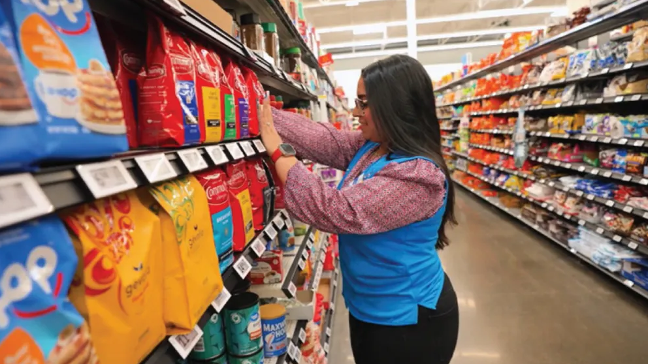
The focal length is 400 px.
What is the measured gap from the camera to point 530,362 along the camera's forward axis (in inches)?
104

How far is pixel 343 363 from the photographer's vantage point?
2.76 meters

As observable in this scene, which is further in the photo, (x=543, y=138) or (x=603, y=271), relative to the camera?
(x=543, y=138)

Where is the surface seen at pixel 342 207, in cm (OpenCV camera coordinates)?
(6, 7, 119)

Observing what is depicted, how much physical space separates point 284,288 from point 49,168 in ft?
4.24

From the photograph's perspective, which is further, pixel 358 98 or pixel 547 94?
pixel 547 94

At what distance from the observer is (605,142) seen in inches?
151

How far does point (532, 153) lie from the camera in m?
5.39

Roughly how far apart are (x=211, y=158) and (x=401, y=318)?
88 cm

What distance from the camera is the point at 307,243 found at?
236 centimetres

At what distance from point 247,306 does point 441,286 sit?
732 mm

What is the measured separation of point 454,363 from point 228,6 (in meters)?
2.58

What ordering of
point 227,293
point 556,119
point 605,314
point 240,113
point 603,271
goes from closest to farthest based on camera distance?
1. point 227,293
2. point 240,113
3. point 605,314
4. point 603,271
5. point 556,119

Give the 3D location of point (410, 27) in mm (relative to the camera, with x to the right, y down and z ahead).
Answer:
(2007, -3582, 9398)

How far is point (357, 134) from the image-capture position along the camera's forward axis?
1772 mm

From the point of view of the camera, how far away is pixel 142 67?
95 cm

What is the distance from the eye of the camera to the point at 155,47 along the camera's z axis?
89 centimetres

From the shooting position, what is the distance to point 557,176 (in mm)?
5004

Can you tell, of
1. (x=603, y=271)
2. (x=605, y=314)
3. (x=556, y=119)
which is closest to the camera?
(x=605, y=314)

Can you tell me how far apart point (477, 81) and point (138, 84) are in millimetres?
7569

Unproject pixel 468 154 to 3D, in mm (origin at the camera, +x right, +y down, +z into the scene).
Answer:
(3061, -572, 8557)

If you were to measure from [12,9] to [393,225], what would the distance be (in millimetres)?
1027

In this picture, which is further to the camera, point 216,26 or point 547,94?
point 547,94
